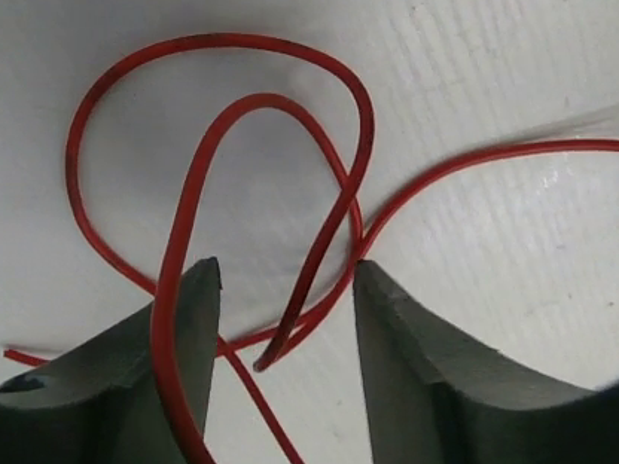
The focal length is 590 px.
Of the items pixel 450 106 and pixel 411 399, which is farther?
pixel 450 106

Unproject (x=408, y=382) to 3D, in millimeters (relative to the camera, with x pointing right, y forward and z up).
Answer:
(13, 79, -20)

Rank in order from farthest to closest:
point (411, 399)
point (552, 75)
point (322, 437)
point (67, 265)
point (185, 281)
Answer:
point (322, 437) > point (67, 265) > point (552, 75) > point (185, 281) > point (411, 399)

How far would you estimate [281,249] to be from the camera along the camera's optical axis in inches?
6.88

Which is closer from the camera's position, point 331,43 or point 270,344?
point 331,43

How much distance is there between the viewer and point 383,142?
15.4 cm

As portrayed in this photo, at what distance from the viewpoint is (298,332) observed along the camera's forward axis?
19.6 cm

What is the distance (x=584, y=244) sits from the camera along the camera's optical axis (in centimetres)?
18.4

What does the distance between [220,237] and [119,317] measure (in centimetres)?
4.7

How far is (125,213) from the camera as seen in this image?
0.162 m

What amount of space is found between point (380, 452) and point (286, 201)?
7.8 centimetres

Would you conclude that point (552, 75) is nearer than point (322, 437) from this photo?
Yes

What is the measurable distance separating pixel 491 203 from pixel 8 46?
13.3cm

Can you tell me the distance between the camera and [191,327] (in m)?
0.102

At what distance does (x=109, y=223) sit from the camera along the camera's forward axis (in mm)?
164

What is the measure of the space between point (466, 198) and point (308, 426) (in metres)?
0.118

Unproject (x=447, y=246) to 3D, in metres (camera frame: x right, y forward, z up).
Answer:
(0.042, 0.180, -0.004)

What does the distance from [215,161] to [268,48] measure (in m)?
0.035

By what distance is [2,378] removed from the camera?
0.202 meters

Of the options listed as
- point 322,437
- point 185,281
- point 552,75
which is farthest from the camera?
point 322,437

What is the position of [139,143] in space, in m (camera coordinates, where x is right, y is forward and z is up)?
(-0.044, 0.148, 0.023)

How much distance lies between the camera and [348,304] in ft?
0.631

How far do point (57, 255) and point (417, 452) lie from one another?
5.17 inches
